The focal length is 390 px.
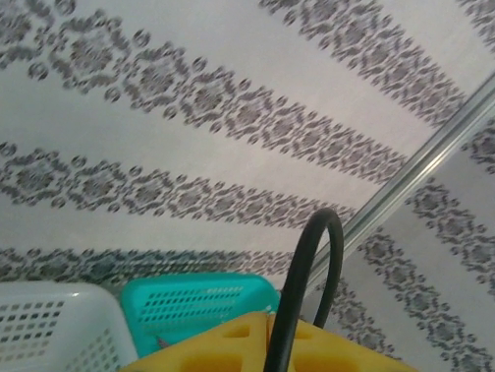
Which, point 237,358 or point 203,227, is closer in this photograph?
point 237,358

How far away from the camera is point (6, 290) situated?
1.218ft

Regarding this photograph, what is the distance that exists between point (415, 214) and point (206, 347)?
2.284 ft

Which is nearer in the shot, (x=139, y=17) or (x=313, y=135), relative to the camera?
(x=139, y=17)

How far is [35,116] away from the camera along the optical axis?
32.3 centimetres

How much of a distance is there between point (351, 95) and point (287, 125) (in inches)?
3.68

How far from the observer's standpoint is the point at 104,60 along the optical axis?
31.6cm

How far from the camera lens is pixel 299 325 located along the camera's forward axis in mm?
82

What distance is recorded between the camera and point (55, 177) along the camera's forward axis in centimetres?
37.4

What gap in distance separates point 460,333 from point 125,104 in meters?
0.621

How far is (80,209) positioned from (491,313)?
61.8 cm

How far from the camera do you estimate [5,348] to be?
0.400 meters

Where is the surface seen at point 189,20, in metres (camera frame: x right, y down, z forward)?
(-0.048, -0.138, 0.325)

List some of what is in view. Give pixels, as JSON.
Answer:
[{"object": "single black cable", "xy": [301, 277]}]

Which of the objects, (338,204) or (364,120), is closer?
(364,120)

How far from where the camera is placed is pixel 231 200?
0.532 metres

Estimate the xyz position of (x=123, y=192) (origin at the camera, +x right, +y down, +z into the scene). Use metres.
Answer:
(-0.135, 0.007, 0.430)

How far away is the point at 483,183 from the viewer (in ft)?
2.034
